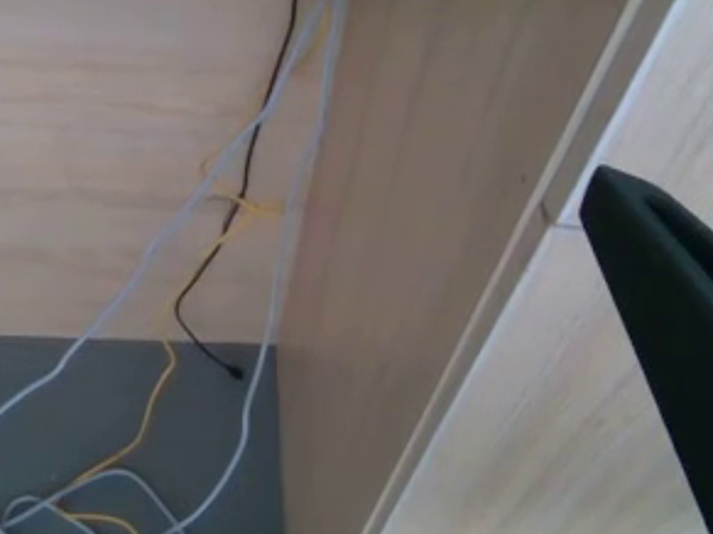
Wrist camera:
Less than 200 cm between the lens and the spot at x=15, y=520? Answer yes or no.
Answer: Yes
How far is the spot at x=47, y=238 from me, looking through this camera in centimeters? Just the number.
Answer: 109.3
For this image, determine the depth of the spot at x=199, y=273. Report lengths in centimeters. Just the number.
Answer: 117.6
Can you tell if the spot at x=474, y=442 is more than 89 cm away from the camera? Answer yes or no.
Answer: No
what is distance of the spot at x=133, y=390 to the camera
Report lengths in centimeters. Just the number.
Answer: 123.6
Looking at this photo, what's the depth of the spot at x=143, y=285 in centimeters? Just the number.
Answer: 118.7
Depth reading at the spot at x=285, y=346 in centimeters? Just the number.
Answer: 122.0
